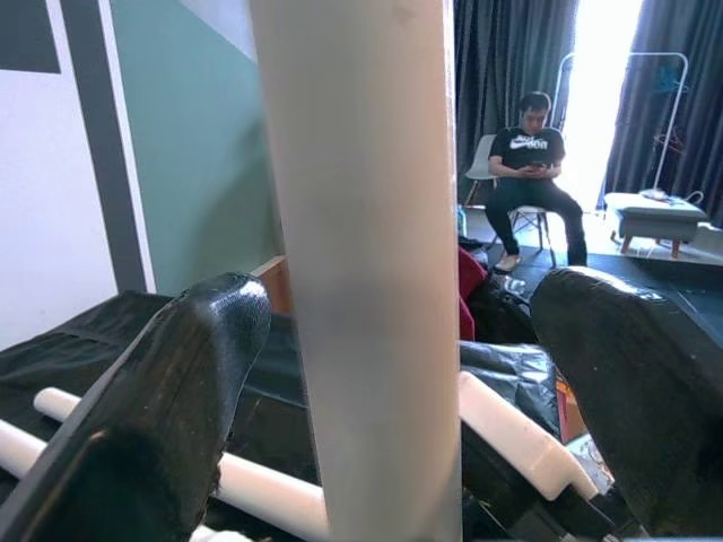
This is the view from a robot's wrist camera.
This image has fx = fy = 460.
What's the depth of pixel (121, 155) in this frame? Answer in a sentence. The camera is separated from pixel (121, 155) by 83.0 centimetres.
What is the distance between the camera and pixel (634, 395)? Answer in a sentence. The distance between the lens and pixel (634, 395) is 7.1 centimetres.
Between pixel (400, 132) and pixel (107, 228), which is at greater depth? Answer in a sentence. As for pixel (400, 132) and pixel (107, 228), the farther away is pixel (107, 228).
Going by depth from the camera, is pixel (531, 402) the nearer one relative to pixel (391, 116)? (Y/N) N
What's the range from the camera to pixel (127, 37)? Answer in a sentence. Looking through the camera, pixel (127, 37) is about 81.7 centimetres away.
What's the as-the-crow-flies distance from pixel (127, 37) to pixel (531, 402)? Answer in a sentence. The distance separating pixel (127, 37) and pixel (531, 402) is roughly 90.4 centimetres.
